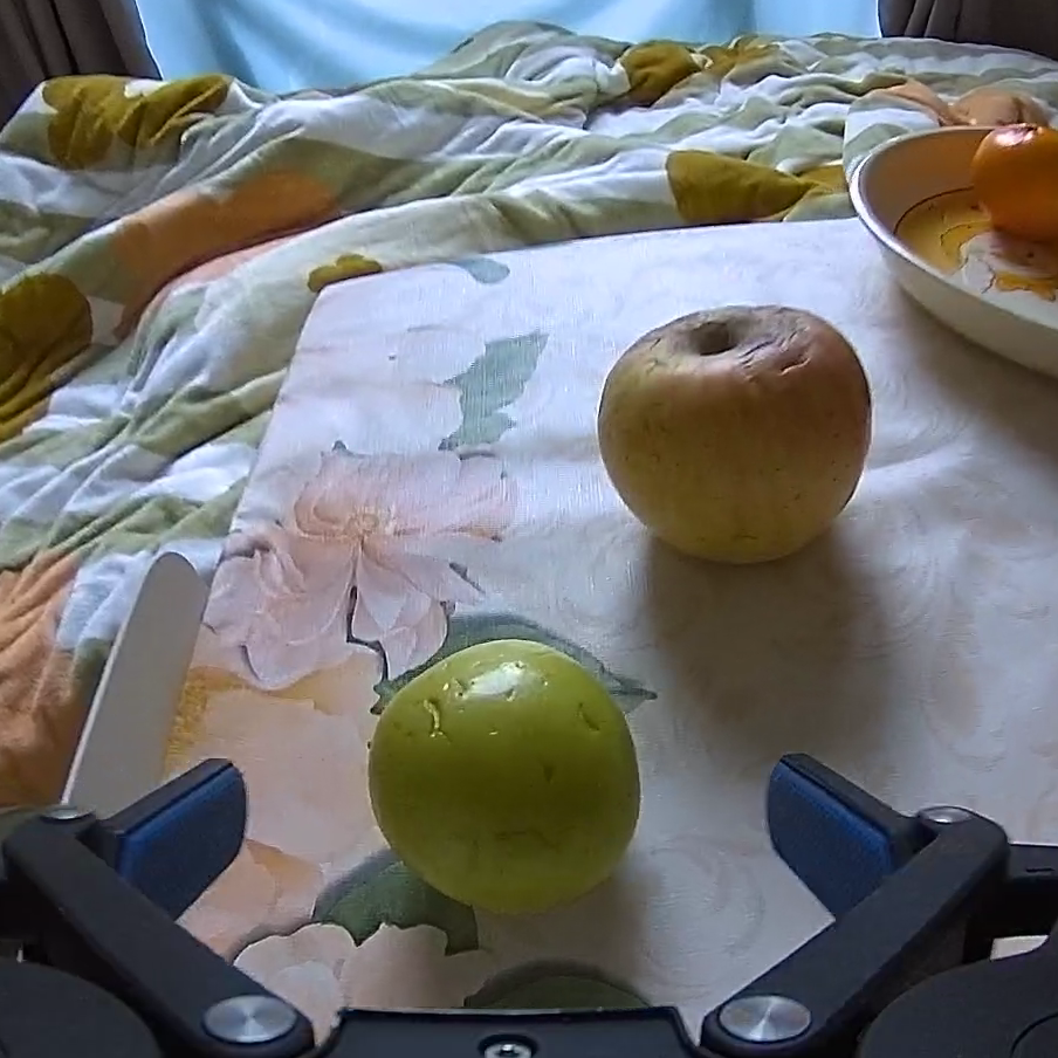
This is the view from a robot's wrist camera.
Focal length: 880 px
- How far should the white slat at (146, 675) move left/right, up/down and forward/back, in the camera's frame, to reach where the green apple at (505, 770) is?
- 0.093 meters right, then 0.008 meters down, then 0.058 meters back.
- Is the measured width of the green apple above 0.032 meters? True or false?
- True.
